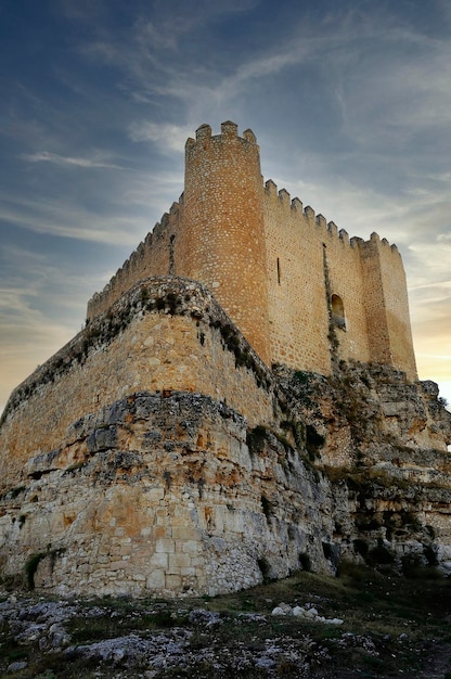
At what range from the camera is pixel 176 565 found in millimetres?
11422

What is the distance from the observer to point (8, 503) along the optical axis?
1691 cm

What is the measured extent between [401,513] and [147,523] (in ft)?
44.2

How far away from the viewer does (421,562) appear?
20.9m

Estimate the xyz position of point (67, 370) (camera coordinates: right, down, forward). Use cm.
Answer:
(-454, 89, 1761)

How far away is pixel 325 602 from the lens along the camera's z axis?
12.7 m

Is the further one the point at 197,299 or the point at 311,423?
the point at 311,423

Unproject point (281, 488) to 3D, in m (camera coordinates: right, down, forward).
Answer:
(1.50, 4.00, 16.42)

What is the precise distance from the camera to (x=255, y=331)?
823 inches

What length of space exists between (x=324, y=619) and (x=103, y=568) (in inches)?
162

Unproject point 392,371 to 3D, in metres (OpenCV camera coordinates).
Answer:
(7.83, 1.49, 28.58)

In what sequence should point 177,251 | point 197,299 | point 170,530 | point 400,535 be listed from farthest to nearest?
point 177,251
point 400,535
point 197,299
point 170,530

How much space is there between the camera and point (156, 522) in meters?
11.8

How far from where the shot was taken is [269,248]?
2645 cm

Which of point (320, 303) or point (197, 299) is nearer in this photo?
point (197, 299)

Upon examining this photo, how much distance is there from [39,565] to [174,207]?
18.8 m

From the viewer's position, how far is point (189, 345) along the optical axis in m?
14.2

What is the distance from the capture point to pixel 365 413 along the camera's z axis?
25688 mm

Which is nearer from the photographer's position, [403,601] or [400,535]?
[403,601]

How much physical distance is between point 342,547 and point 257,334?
7705 mm

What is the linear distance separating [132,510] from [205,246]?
1213cm

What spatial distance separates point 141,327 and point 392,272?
20940 mm

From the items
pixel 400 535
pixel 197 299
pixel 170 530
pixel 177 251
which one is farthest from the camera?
pixel 177 251
